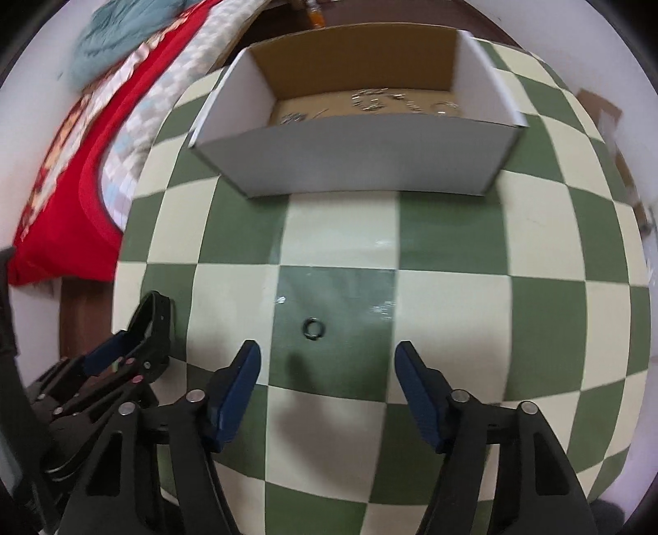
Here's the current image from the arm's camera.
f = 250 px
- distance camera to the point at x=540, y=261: 12 centimetres
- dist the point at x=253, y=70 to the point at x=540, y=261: 26 centimetres
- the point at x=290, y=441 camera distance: 14 centimetres
